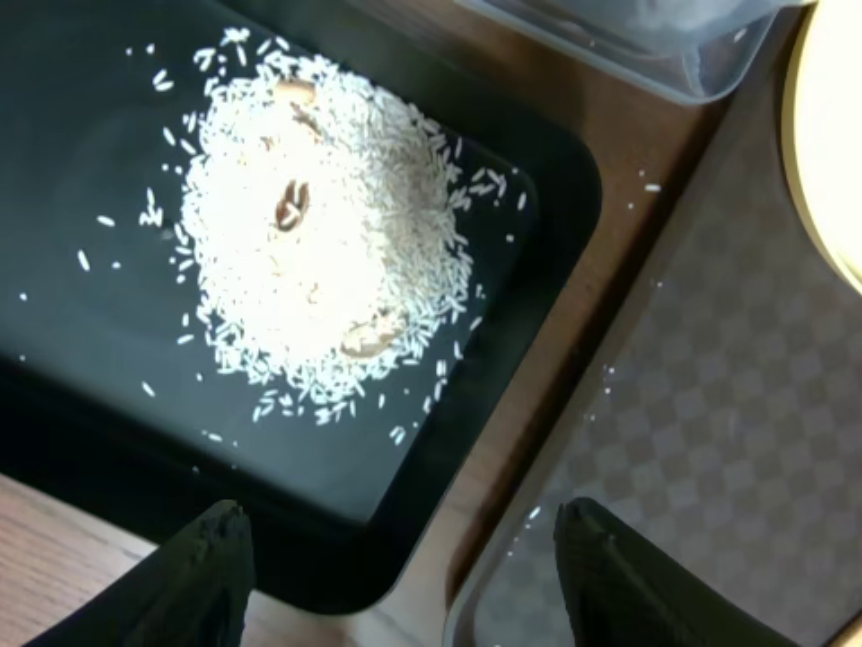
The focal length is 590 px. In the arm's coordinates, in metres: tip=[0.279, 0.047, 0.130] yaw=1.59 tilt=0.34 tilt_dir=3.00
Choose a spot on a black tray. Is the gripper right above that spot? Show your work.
Black tray: pixel (9, 146)
Where the gripper would land: (378, 368)
Offset right in the picture ≈ -0.137 m
Offset up in the picture ≈ 0.085 m
Picture right, in the arm's axes = (cos(yaw), sin(yaw)) = (cos(1.59), sin(1.59)) = (-0.019, 1.000)
Picture up, in the arm's axes = (-sin(yaw), cos(yaw)) = (-1.000, -0.019)
Move = offset right · picture right + offset up · picture up = -0.137 · (-0.019, 1.000) + 0.085 · (-1.000, -0.019) = (-0.082, -0.139) m
New position = tip + move = (0.279, 0.047) + (-0.082, -0.139) = (0.197, -0.092) m
Length of the move = √((-0.082)² + (-0.139)²) = 0.161 m
Lined up (within 0.02 m)? 0.161 ≥ 0.02, so no
